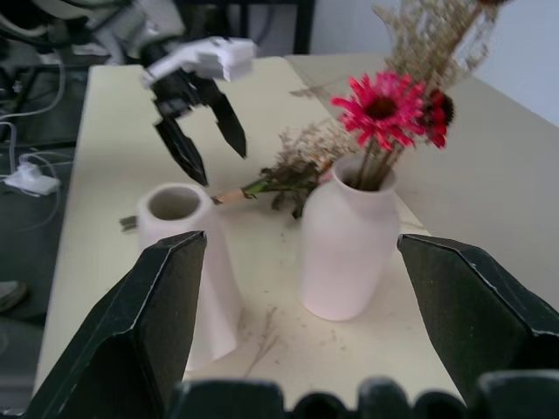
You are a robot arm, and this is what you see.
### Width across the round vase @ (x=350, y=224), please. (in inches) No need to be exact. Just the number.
3

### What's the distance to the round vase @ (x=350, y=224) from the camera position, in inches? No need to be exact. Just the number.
9

